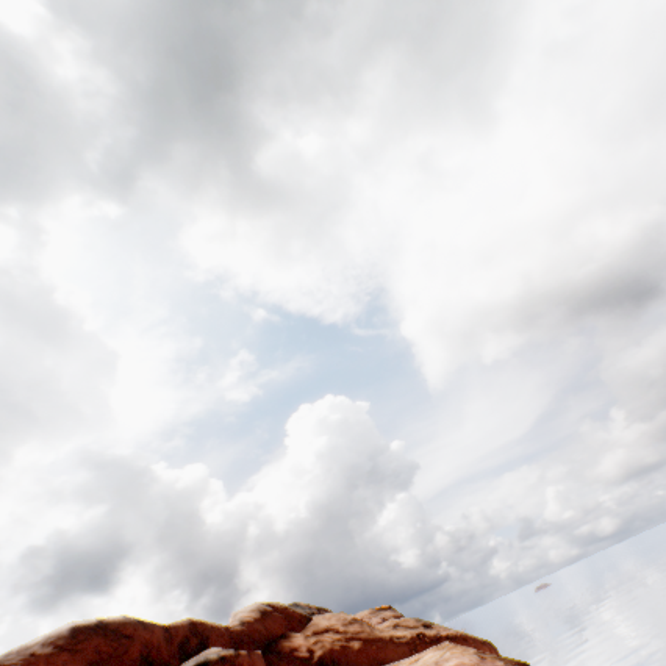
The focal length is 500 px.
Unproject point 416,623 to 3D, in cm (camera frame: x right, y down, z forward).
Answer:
(681, 2388, 3647)

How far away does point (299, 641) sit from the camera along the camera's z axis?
2902 cm

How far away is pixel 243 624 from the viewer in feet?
96.1

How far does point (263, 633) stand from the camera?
29.4 meters

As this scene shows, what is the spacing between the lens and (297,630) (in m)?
31.6

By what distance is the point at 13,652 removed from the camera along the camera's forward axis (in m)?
21.6

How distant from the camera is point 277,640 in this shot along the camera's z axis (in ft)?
96.7

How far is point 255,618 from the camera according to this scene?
30.5 m

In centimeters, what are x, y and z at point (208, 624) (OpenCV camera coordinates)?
(-687, 1698, 2709)

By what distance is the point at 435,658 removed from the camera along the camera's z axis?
21.2 m

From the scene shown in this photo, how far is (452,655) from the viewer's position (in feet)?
68.4
